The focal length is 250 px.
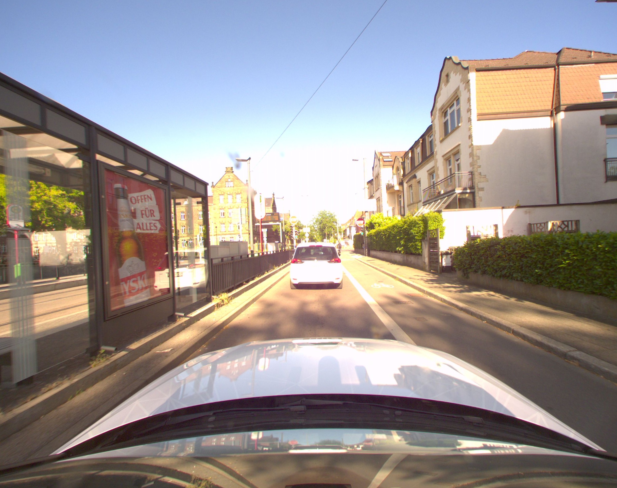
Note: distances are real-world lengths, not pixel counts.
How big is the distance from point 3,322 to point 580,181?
24305 millimetres

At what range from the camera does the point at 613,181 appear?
13.2 metres

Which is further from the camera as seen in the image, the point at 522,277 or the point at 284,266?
the point at 284,266

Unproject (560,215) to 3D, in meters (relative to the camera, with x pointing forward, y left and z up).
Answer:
(10.63, -11.35, 1.25)

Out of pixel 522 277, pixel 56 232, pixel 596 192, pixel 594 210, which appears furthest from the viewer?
pixel 56 232

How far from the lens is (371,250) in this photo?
79.0 feet

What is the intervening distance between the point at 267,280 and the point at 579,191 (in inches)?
710

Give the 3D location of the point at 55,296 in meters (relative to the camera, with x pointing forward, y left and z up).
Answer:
(9.57, 9.40, -1.94)

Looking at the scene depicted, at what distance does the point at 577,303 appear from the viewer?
172 inches

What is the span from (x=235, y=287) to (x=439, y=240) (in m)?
8.99

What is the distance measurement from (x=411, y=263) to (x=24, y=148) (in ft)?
44.2

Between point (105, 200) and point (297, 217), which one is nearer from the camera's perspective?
point (105, 200)

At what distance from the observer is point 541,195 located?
552 inches

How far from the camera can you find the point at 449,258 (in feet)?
32.8

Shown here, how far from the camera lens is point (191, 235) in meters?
5.84

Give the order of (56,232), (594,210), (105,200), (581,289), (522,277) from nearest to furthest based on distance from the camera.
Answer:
(105,200) → (581,289) → (522,277) → (594,210) → (56,232)

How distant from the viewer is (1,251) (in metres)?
73.8

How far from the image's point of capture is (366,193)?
135 ft

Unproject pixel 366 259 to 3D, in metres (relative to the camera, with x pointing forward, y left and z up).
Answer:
(20.76, -4.99, -1.27)

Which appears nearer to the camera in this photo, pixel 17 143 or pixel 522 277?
pixel 17 143

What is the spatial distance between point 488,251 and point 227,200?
221 feet

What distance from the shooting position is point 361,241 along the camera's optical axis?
2906cm

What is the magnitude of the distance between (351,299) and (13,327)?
7.66 m
